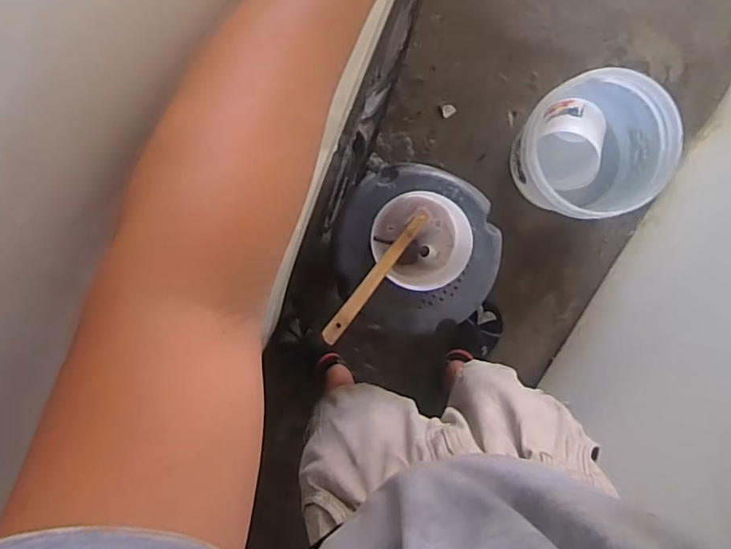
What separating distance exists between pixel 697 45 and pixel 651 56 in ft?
0.415

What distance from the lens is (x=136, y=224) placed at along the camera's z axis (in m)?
0.220

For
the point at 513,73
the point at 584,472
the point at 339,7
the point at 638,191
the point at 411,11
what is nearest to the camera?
the point at 339,7

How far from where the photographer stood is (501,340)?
1.474 metres

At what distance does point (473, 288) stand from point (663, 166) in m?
0.536

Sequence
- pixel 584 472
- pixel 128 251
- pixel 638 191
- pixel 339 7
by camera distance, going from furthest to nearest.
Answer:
pixel 638 191 → pixel 584 472 → pixel 339 7 → pixel 128 251

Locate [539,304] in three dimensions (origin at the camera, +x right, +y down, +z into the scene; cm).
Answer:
(48.0, 8.3, 146.7)

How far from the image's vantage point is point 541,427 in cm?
70.3

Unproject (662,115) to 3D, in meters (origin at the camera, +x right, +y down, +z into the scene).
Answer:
(0.638, -0.341, 1.141)

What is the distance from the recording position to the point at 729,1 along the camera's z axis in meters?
1.364

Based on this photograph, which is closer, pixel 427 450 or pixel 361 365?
pixel 427 450

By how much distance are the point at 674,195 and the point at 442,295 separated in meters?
0.738

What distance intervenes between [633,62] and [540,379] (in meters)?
0.863

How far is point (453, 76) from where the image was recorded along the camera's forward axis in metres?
1.393

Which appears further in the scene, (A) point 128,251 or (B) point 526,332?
(B) point 526,332

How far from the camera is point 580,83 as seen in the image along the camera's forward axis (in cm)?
117.8

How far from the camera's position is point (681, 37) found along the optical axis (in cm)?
139.7

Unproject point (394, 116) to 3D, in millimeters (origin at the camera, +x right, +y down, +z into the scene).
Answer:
(77, -426, 1417)

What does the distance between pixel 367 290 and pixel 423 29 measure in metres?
0.901

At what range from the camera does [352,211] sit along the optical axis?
1005 mm

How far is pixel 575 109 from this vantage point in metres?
1.182

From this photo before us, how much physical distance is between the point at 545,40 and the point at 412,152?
1.470 ft
